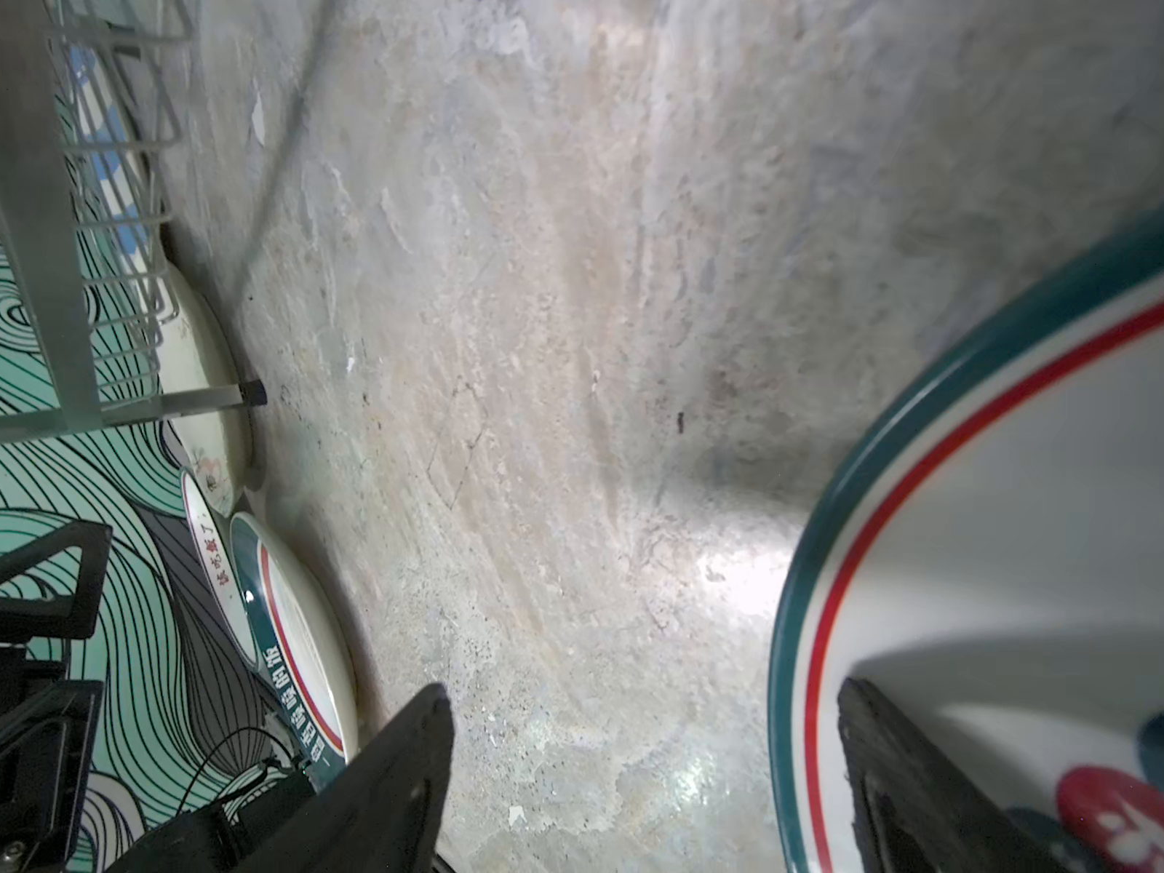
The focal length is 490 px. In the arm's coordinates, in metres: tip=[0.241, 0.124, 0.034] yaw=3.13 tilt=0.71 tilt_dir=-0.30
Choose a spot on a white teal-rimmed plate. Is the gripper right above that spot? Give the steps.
White teal-rimmed plate: at (1057, 561)
Where the gripper would land: (720, 626)
Offset right in the image ≈ 0.056 m
Offset up in the image ≈ 0.039 m
Image right, in the arm's axes = (cos(yaw), sin(yaw)) = (cos(3.13), sin(3.13)) = (-1.000, 0.012)
Image up, in the arm's axes = (-sin(yaw), cos(yaw)) = (-0.012, -1.000)
Move = offset right × image right + offset up × image up = 0.056 × (-1.000, 0.012) + 0.039 × (-0.012, -1.000) = (-0.056, -0.038) m
Target = tip + move = (0.241, 0.124) + (-0.056, -0.038) = (0.185, 0.086) m
Length of the move = √((-0.056)² + (-0.038)²) = 0.068 m
Lined up (within 0.02 m)? 0.068 ≥ 0.02, so no
